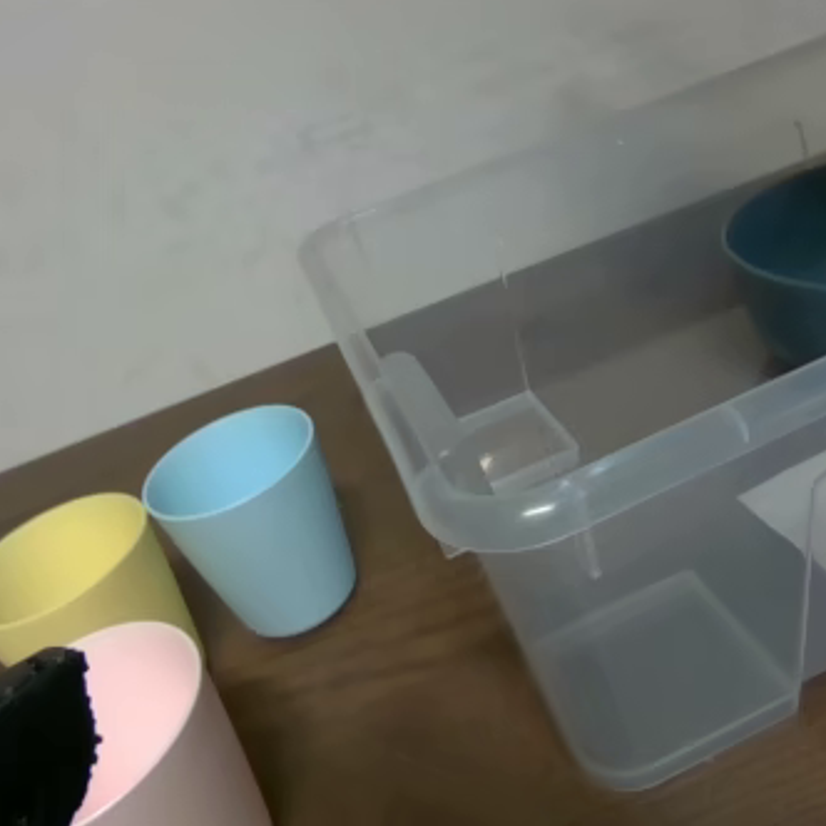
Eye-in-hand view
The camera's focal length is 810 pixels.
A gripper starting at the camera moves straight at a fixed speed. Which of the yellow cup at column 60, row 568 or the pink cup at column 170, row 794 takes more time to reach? the yellow cup
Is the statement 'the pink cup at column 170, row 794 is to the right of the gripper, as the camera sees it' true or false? false
